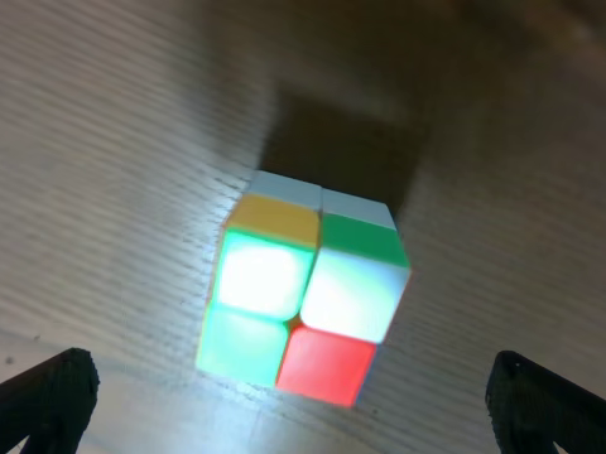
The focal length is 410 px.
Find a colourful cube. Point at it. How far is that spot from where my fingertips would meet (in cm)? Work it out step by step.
Where the fingertips would meet: pixel (281, 372), depth ≈ 9.5 cm
Colourful cube: pixel (312, 273), depth ≈ 10.6 cm
Forward = object depth - fingertip depth = 10.6 - 9.5 = 1.1 cm
Right of the fingertips ≈ 0.8 cm
Down from the fingertips ≈ -2.2 cm
Straight-line distance = sqrt(forward^2 + right^2 + down^2) = sqrt(1.1^2 + 0.8^2 + (-2.2)^2) = 2.6 cm
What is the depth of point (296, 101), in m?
0.137
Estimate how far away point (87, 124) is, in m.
0.148
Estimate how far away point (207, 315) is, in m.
0.114
